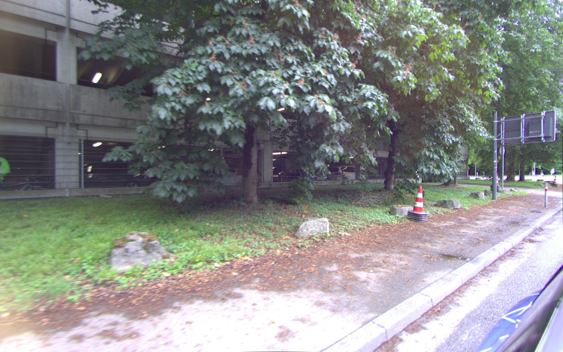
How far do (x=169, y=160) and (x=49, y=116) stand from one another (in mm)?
5902

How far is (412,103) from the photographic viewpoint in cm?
1230

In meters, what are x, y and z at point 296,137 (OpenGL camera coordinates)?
(0.52, 0.96, -8.28)

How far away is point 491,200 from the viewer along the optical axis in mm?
13076

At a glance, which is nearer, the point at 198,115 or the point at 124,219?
the point at 198,115

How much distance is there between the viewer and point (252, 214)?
7.00 meters

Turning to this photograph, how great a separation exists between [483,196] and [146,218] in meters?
14.3

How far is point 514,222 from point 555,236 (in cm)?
115

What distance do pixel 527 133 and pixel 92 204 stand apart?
57.9 feet

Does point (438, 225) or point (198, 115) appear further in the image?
point (438, 225)

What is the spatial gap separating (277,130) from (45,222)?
7.24 meters

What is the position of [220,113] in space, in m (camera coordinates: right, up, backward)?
(-0.89, 0.88, -4.55)

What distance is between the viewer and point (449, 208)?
10.1 meters

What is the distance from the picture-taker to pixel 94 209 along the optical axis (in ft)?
21.3

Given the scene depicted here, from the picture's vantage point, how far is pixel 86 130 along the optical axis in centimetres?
947

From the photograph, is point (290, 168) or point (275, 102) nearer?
point (275, 102)

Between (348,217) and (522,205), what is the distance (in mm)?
8903

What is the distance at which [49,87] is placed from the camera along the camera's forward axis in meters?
8.76

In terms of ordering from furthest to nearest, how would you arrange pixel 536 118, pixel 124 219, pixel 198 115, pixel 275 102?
1. pixel 536 118
2. pixel 124 219
3. pixel 198 115
4. pixel 275 102

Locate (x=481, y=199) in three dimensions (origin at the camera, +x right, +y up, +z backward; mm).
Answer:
(8945, -1110, -12765)

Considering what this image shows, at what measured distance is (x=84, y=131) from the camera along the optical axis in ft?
30.9

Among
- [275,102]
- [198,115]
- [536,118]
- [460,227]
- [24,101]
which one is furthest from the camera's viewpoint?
[536,118]

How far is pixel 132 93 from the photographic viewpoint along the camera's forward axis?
5828 mm
